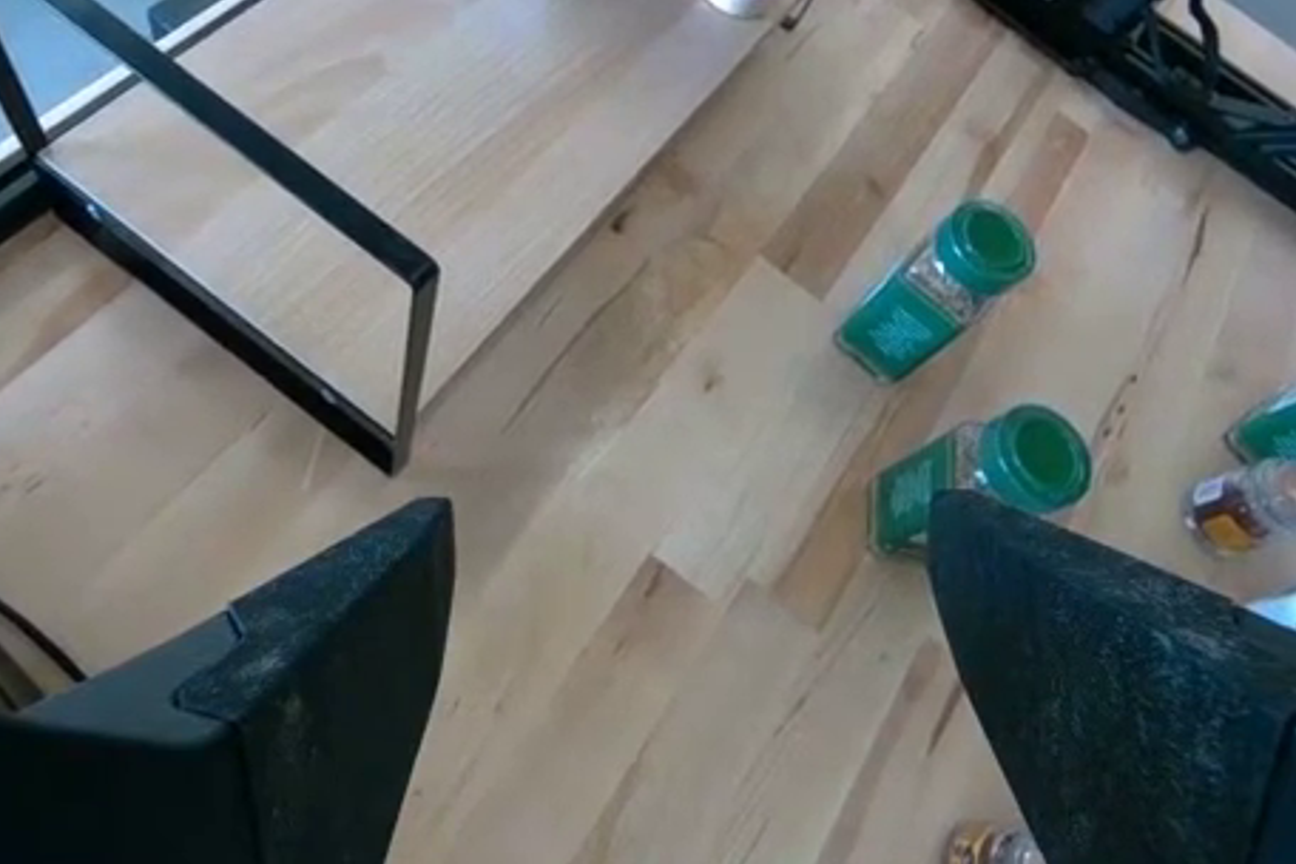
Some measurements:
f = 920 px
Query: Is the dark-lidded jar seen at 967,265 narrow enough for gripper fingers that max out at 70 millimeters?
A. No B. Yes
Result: B.
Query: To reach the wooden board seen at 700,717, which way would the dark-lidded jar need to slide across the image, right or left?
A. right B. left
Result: B.
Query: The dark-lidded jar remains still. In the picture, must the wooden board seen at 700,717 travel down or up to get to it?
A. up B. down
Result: A.
